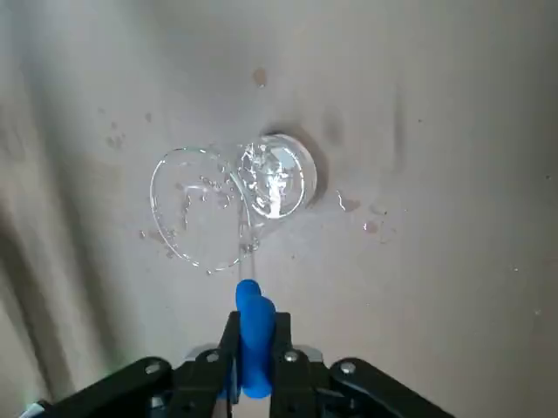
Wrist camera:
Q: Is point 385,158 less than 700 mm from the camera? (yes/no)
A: yes
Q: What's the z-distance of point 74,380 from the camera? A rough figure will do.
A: 73 cm
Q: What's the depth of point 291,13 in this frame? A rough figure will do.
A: 28 cm
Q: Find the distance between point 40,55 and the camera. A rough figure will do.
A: 46 cm
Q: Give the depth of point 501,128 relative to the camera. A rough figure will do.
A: 24 cm
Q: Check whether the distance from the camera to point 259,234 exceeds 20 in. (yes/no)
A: no
